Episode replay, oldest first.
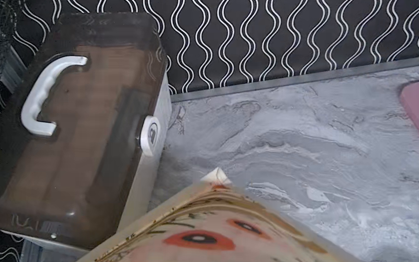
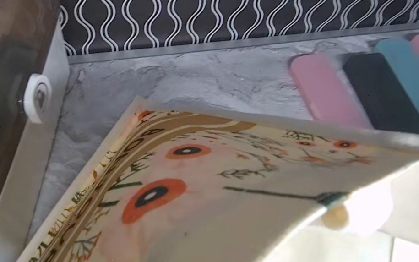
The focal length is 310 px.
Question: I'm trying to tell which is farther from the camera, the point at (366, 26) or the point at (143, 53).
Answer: the point at (366, 26)

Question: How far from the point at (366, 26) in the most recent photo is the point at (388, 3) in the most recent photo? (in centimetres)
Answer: Close to 5.3 cm.

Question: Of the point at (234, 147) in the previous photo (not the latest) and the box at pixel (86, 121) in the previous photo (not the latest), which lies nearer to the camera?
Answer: Pretty sure it's the box at pixel (86, 121) in the previous photo (not the latest).

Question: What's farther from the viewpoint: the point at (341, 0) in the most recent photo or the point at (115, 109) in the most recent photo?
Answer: That would be the point at (341, 0) in the most recent photo.

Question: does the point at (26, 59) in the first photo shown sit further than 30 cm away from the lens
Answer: Yes

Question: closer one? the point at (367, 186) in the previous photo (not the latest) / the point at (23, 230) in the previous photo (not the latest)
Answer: It's the point at (23, 230) in the previous photo (not the latest).

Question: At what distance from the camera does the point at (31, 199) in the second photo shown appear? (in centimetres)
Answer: About 37.6 cm.

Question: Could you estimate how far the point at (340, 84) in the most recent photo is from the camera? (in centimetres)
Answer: Somewhere near 62.6 cm.

